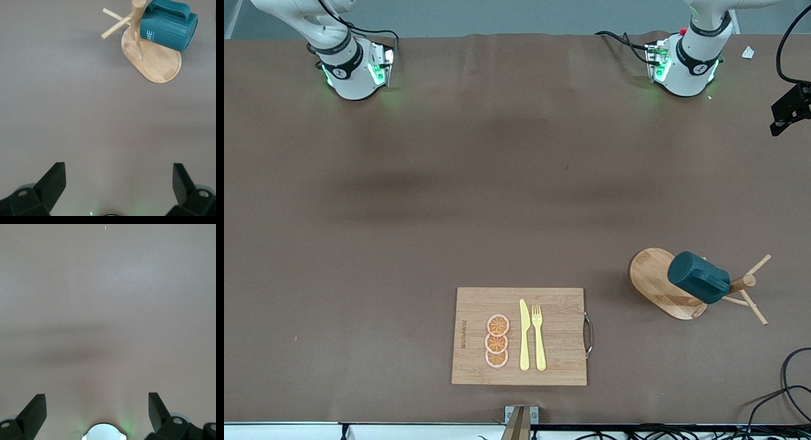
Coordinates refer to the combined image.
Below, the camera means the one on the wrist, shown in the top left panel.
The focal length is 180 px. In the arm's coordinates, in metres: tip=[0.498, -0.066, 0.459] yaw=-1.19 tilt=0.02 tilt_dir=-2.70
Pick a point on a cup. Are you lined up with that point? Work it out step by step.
Cup: pixel (169, 25)
Going straight down, the gripper lands at: (127, 108)
Gap right in the image ≈ 0.089 m
Gap up in the image ≈ 0.190 m
Image right, in the arm's axes = (cos(yaw), sin(yaw)) = (cos(-1.19), sin(-1.19)) = (0.372, -0.928)
Image up, in the arm's axes = (-sin(yaw), cos(yaw)) = (0.928, 0.372)
Move = gap right × image right + gap up × image up = 0.089 × (0.372, -0.928) + 0.190 × (0.928, 0.372) = (0.209, -0.012) m
New position = tip + move = (0.498, -0.066) + (0.209, -0.012) = (0.707, -0.078) m
Length of the move = √(0.209² + (-0.012)²) = 0.209 m
Lined up (within 0.02 m)? 0.209 ≥ 0.02, so no
